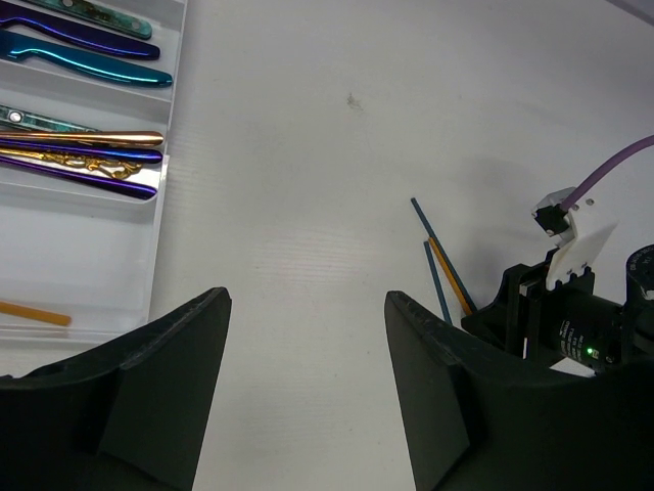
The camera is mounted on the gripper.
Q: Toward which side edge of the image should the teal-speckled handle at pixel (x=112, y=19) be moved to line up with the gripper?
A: right
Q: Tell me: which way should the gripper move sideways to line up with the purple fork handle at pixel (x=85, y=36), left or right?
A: left
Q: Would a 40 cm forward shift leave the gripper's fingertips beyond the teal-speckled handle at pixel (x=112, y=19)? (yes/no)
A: yes
